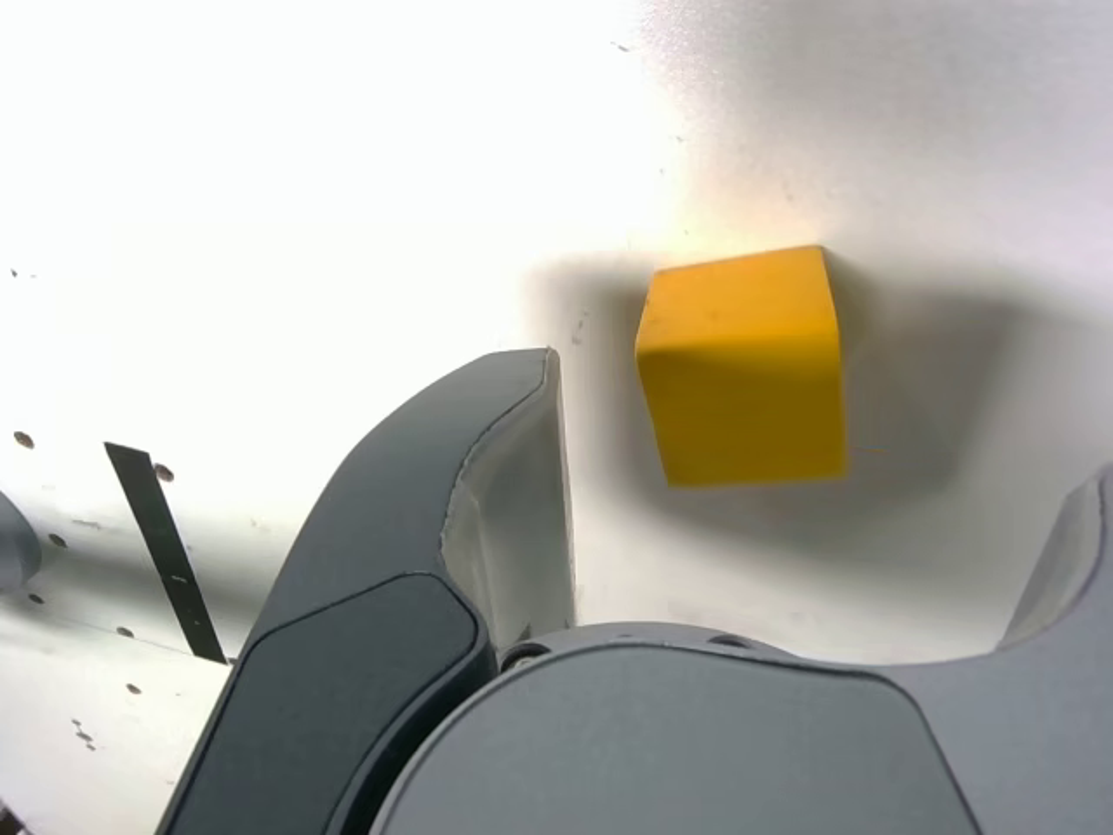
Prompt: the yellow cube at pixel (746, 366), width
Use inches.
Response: 1.6

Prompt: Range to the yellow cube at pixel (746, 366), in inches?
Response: 5.4

